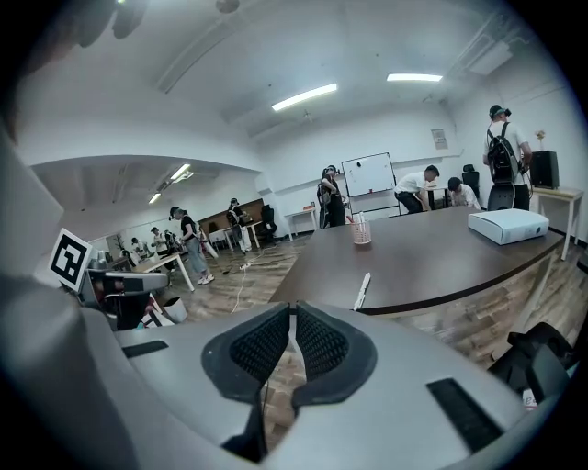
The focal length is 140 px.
Estimate the camera's range to the pen holder seen at (360, 230). A rough figure will do.
0.6 metres.

Tell me if the spot at (263, 299) is beyond 3.8 metres from the camera.
No.

Find the depth of the spot at (310, 159). A rough figure will do.
3.4 metres.

What's the distance from my viewpoint to the spot at (279, 192)? A rough figure will do.
3.9 metres.

Depth comparison between the spot at (249, 140) and the spot at (398, 162): which is farther?
The spot at (249, 140).

What's the camera's distance to the spot at (322, 195)? A rough figure will do.
2.3 metres.

The spot at (299, 114) is how far from the camera? A rough figure will do.
2.8 metres.

